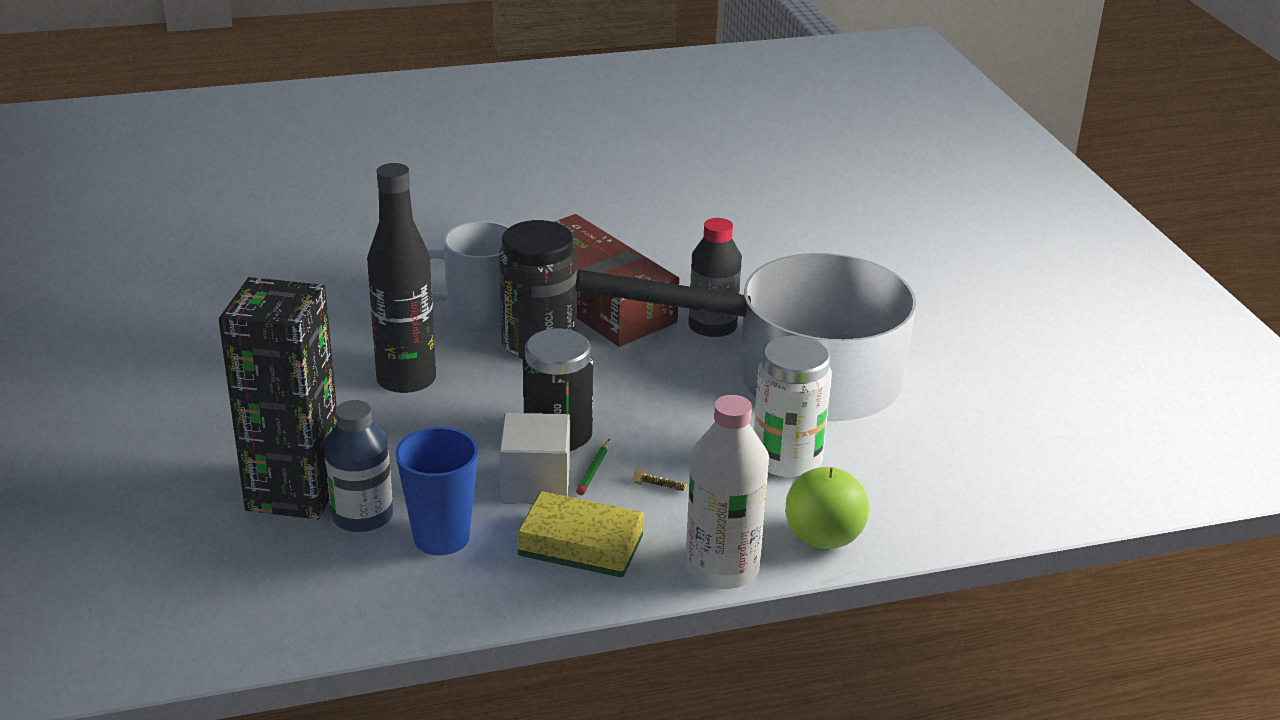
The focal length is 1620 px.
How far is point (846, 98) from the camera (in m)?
2.24
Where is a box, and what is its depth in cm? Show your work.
Location: (280, 393)
Edges: (269, 279), (292, 516)
Size in pixels = sqrt((292 - 269)^2 + (516 - 279)^2) = 238 px
Real size ≈ 21.5 cm
Depth = focal length * real size / size in pixels = 1620 * 21.5 / 238 = 146.3 cm
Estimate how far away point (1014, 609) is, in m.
2.62
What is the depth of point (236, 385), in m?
1.37
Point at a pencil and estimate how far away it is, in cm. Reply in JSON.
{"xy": [592, 469], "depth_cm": 150.0}
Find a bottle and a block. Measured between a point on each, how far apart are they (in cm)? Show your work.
Bottle: at (400, 290), depth ≈ 154.7 cm
Block: at (534, 456), depth ≈ 143.7 cm
Offset across the image ≈ 20.3 cm
Depth offset = 154.7 - 143.7 = 11.0 cm
Distance = sqrt(offset across the image^2 + depth offset^2) = sqrt(20.3^2 + 11.0^2) = 23.1 cm
